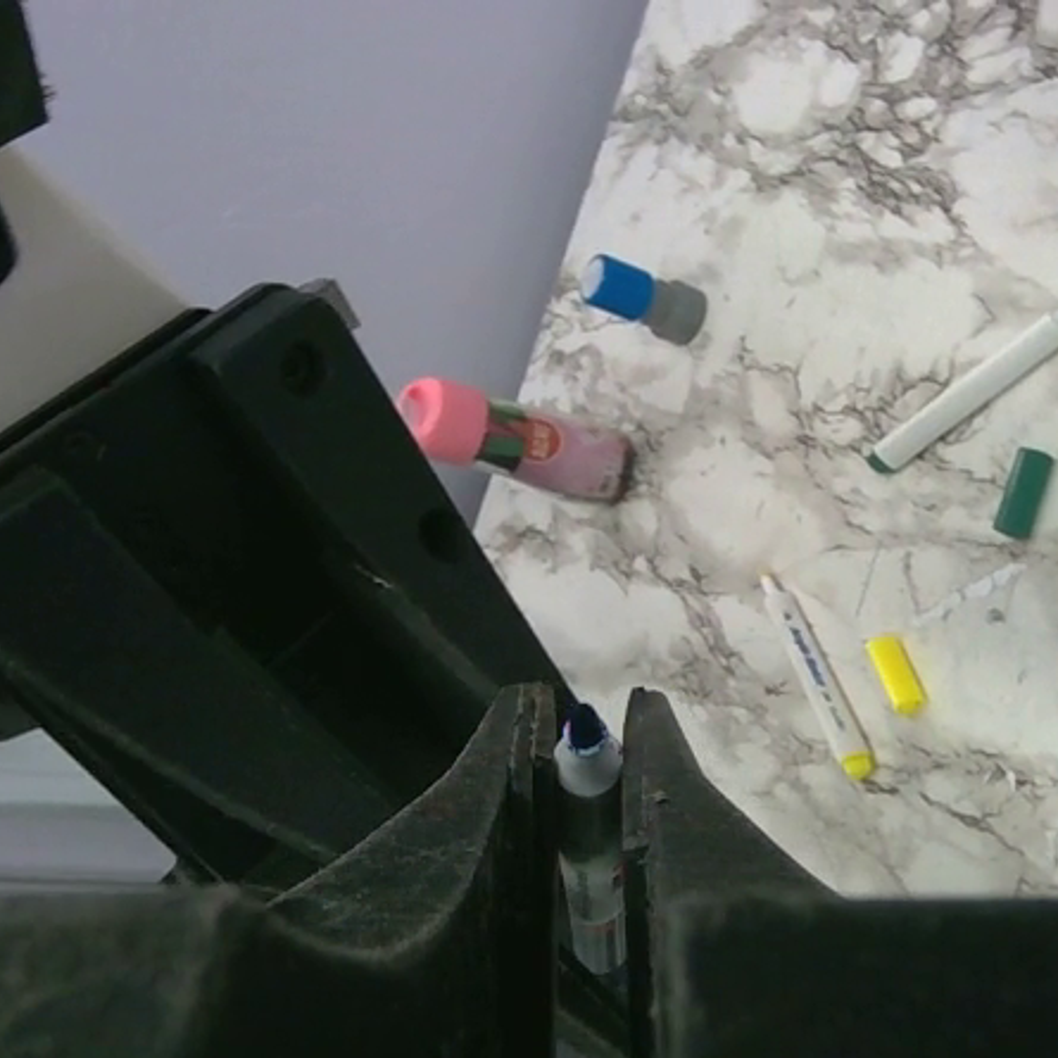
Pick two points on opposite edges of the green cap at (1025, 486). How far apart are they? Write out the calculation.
Physical size ≈ 3.1 cm
Opposite edges: (1010, 535), (1038, 449)
Apparent size = √((1038 - 1010)² + (535 - 449)²) = 90 px
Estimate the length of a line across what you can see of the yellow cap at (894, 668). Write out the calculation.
Physical size ≈ 3.2 cm
Opposite edges: (879, 636), (915, 714)
Apparent size = √((915 - 879)² + (714 - 636)²) = 86 px
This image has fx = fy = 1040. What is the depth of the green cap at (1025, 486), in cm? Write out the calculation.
Distance from the camera = focal length · physical size / apparent size = 1040 · 3.1 / 90 = 35.8 cm
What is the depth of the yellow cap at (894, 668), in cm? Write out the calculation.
Distance from the camera = focal length · physical size / apparent size = 1040 · 3.2 / 86 = 38.7 cm
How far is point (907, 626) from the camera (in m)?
0.400
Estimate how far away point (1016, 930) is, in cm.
3.3
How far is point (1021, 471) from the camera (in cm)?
35.8
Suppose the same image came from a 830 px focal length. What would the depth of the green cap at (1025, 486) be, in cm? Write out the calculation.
Distance from the camera = focal length · physical size / apparent size = 830 · 3.1 / 90 = 28.6 cm
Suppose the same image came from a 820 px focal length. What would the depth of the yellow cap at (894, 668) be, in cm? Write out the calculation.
Distance from the camera = focal length · physical size / apparent size = 820 · 3.2 / 86 = 30.5 cm
